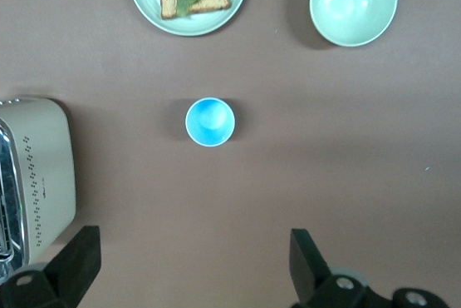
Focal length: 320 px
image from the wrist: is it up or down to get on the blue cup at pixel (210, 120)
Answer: up
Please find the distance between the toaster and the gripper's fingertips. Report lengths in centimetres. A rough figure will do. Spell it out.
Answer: thirty-seven centimetres
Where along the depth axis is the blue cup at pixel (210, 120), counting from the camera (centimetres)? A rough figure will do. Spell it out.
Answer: fifty-eight centimetres
